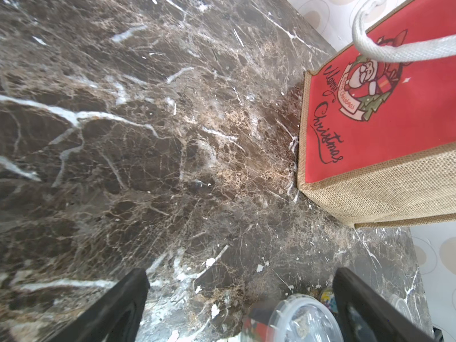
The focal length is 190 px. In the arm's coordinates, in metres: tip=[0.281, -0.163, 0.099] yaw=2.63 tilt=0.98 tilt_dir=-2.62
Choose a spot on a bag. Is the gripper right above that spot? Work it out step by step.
Bag: at (408, 128)
Spot straight below the gripper: (175, 262)
Offset right in the picture ≈ 0.191 m
Offset up in the picture ≈ 0.122 m
Picture right, in the arm's axes = (cos(yaw), sin(yaw)) = (cos(2.63), sin(2.63)) = (-0.872, 0.490)
Picture up, in the arm's axes = (-sin(yaw), cos(yaw)) = (-0.490, -0.872)
Move = offset right · picture right + offset up · picture up = 0.191 · (-0.872, 0.490) + 0.122 · (-0.490, -0.872) = (-0.226, -0.013) m
Goal = tip + move = (0.281, -0.163) + (-0.226, -0.013) = (0.055, -0.176) m
Distance to move = √((-0.226)² + (-0.013)²) = 0.226 m
Lined up (within 0.02 m)? 0.226 ≥ 0.02, so no
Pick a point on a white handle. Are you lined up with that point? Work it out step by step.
White handle: at (446, 49)
Spot straight below the gripper: (175, 262)
Offset right in the picture ≈ 0.157 m
Offset up in the picture ≈ 0.165 m
Picture right, in the arm's axes = (cos(yaw), sin(yaw)) = (cos(2.63), sin(2.63)) = (-0.872, 0.490)
Picture up, in the arm's axes = (-sin(yaw), cos(yaw)) = (-0.490, -0.872)
Move = offset right · picture right + offset up · picture up = 0.157 · (-0.872, 0.490) + 0.165 · (-0.490, -0.872) = (-0.218, -0.067) m
Goal = tip + move = (0.281, -0.163) + (-0.218, -0.067) = (0.063, -0.230) m
Distance to move = √((-0.218)² + (-0.067)²) = 0.228 m
Lined up (within 0.02 m)? 0.228 ≥ 0.02, so no
